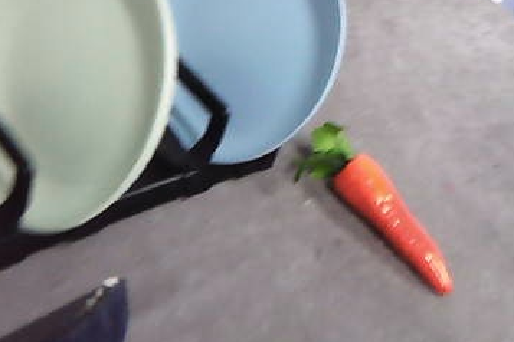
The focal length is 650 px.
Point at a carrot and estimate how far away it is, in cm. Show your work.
Pixel: (363, 186)
Endpoints: (312, 148), (440, 251)
Size in pixels = sqrt((440 - 312)^2 + (251 - 148)^2) = 164 px
Real size ≈ 14.2 cm
Depth = focal length * real size / size in pixels = 650 * 14.2 / 164 = 56.3 cm
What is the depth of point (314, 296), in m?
0.48
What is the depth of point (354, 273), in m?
0.52
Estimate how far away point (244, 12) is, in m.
0.55
